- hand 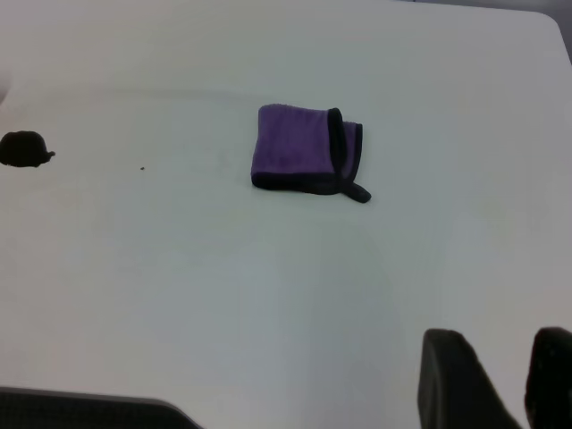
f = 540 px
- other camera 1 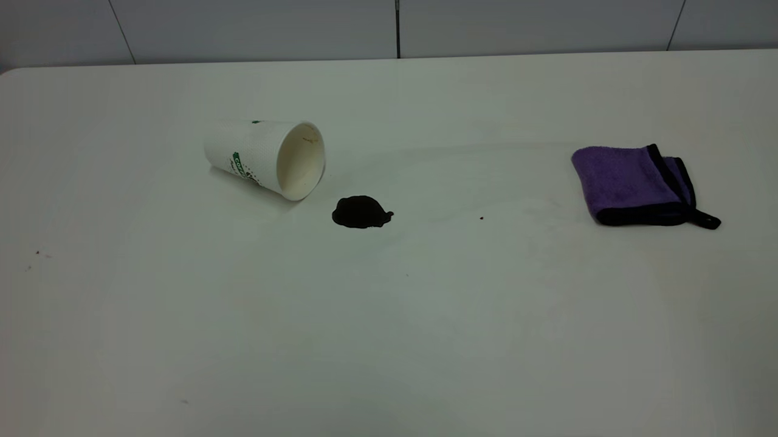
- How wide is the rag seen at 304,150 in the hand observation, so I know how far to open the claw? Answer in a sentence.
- The rag seen at 304,150 in the hand observation measures 11.6 cm across.
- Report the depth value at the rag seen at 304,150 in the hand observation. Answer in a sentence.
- Looking through the camera, the rag seen at 304,150 in the hand observation is about 59.4 cm away.
